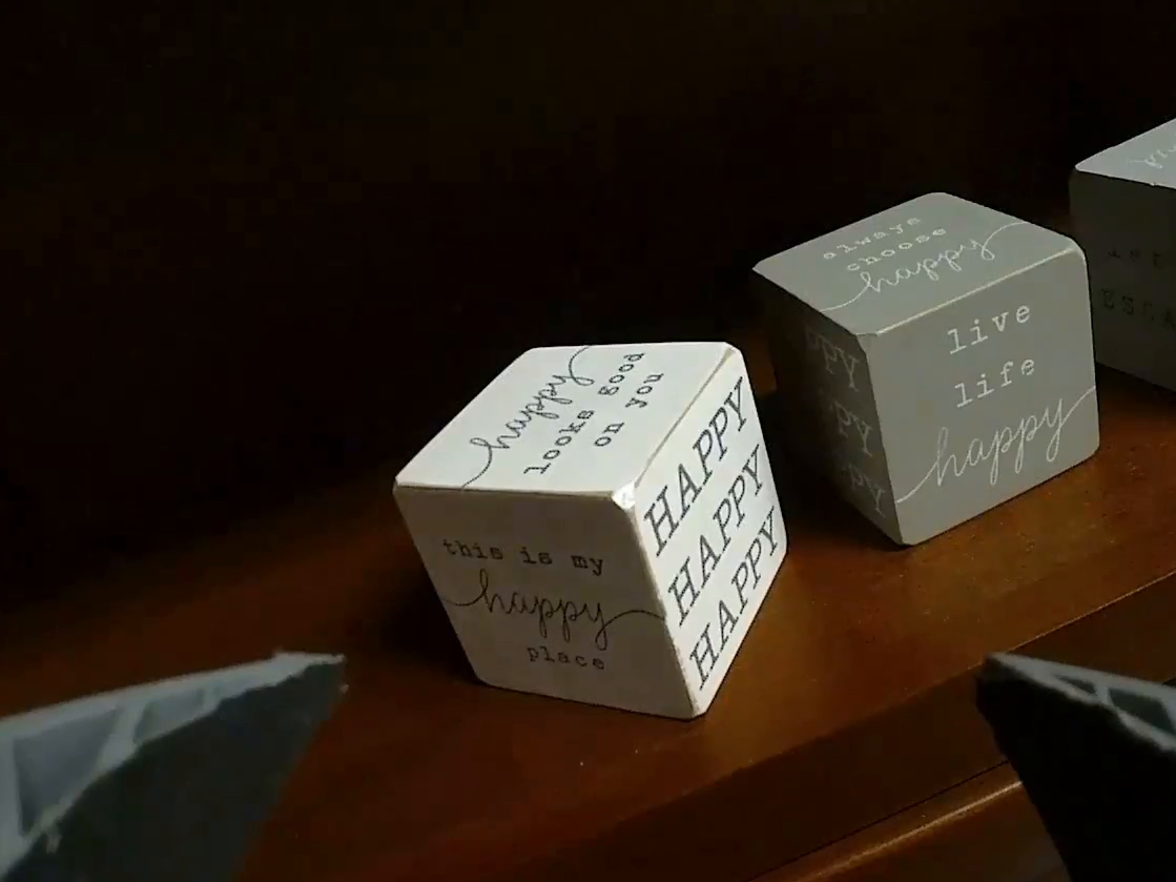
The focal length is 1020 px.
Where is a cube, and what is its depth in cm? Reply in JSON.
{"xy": [594, 519], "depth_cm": 25.1}
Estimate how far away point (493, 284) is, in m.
0.496
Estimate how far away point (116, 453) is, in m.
0.481
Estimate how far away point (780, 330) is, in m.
0.333
